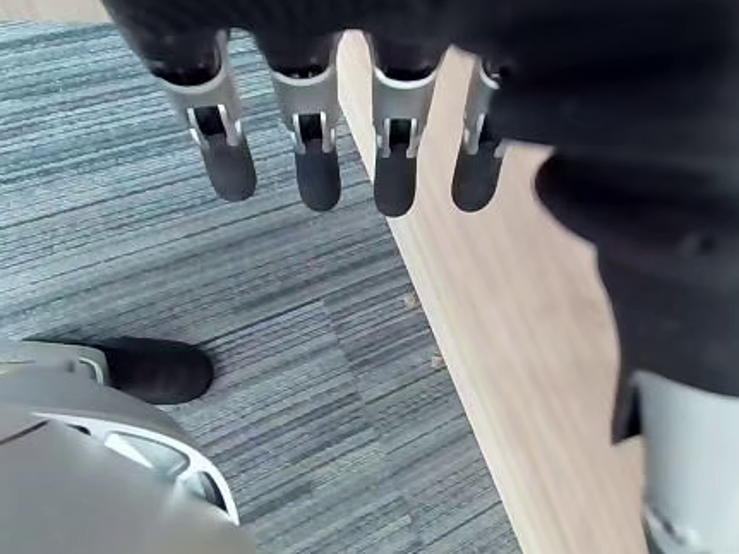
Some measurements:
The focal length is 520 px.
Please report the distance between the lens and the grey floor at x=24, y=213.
54.2 cm

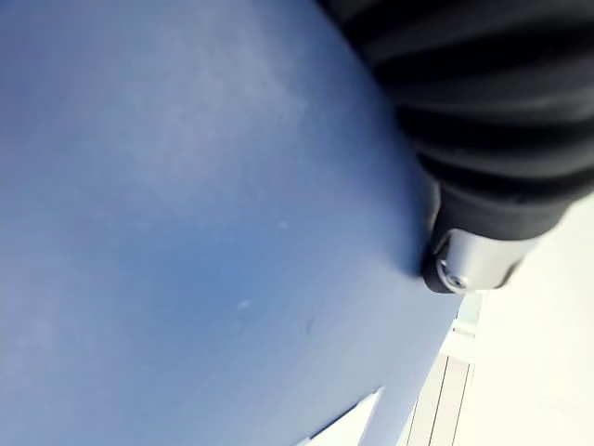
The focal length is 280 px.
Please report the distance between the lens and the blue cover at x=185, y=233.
5.0 cm

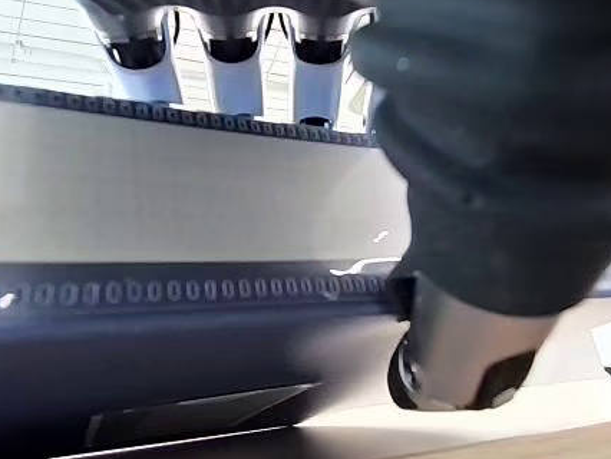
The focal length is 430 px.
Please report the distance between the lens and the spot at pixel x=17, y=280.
6.6 cm

